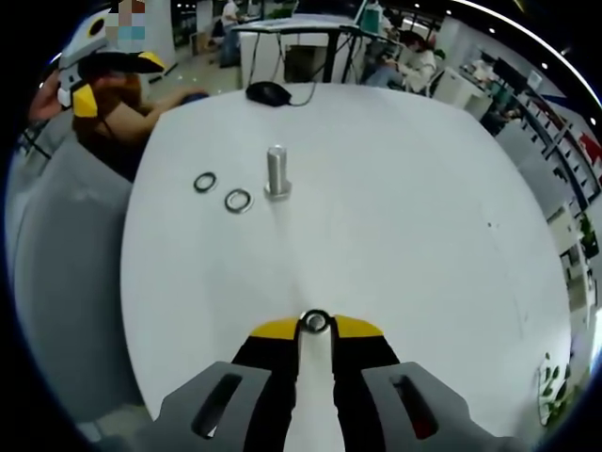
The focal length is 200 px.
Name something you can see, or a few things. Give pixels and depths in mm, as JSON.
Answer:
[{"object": "small washer", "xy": [314, 315], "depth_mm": 127}]

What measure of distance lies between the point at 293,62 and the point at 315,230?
2.267 m

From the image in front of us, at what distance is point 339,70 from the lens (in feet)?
4.793

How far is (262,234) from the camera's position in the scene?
0.704 ft

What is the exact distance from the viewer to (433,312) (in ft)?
0.614

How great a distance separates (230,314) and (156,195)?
20.3 cm

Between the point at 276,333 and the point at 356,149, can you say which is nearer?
the point at 276,333

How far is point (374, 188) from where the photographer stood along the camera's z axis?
0.857 feet

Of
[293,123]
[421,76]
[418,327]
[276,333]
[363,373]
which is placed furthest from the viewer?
[421,76]

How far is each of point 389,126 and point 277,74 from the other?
1759 millimetres

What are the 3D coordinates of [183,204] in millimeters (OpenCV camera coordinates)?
(-162, -32, 223)

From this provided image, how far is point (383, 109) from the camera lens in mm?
389

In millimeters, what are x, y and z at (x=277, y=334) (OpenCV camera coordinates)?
(-14, 48, 82)

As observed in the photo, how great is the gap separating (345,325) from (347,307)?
0.329 feet

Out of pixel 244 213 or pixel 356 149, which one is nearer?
pixel 244 213

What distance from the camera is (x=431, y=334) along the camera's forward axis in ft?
0.572

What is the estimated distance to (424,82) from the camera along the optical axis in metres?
1.258

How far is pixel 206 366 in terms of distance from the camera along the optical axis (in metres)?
0.143
